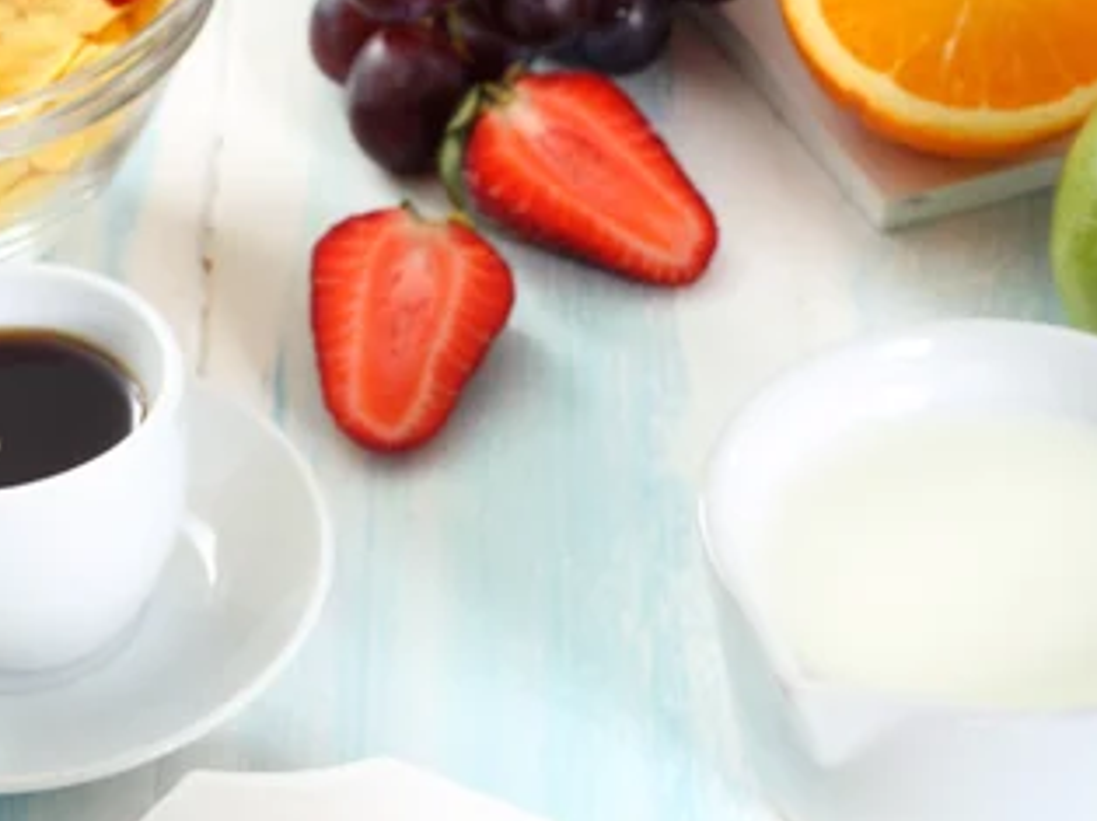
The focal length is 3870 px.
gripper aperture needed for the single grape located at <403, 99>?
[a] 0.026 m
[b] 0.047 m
a

